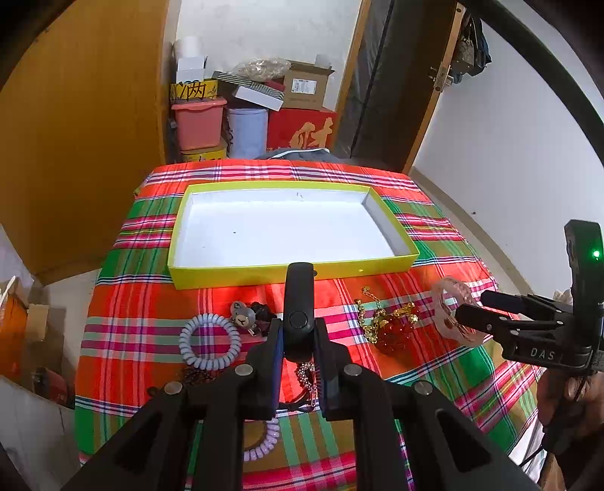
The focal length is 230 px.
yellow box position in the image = x=258, y=275
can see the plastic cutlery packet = false
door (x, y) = x=396, y=76
